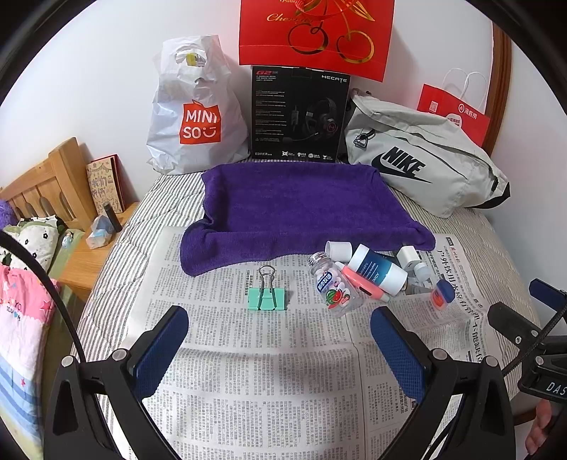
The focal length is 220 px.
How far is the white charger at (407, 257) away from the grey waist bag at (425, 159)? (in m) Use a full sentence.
The segment joining the white charger at (407, 257) and the grey waist bag at (425, 159) has a length of 0.238 m.
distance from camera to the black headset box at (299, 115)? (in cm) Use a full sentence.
Seen from the camera, the black headset box at (299, 115) lies at a depth of 41.7 cm.
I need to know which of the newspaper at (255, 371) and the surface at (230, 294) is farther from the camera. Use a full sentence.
When the newspaper at (255, 371) and the surface at (230, 294) are compared by camera distance, the farther is the surface at (230, 294).
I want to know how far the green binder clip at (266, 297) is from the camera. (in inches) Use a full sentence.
The camera sees the green binder clip at (266, 297) at a depth of 9.5 in.
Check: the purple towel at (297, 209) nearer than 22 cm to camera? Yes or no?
no
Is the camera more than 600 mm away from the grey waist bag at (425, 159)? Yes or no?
no
